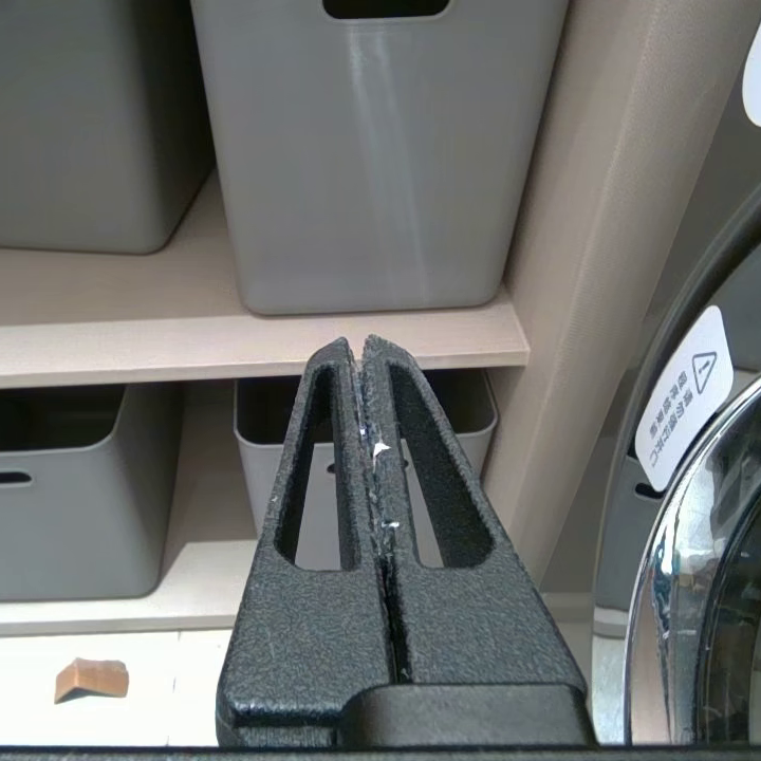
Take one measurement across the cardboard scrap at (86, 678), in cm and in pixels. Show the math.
True span ≈ 8.4 cm
Edge pixels: (55, 682), (127, 675)
Span in the image = √((127 - 55)² + (682 - 675)²) = 72 px
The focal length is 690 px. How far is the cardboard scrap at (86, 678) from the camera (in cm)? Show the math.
Distance = focal length × true span / span in the image = 690 × 8.4 / 72 = 80.5 cm
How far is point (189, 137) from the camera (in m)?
0.706
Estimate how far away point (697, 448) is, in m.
0.299
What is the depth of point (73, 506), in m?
0.712
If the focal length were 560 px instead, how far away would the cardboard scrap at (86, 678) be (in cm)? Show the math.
Distance = focal length × true span / span in the image = 560 × 8.4 / 72 = 65.3 cm
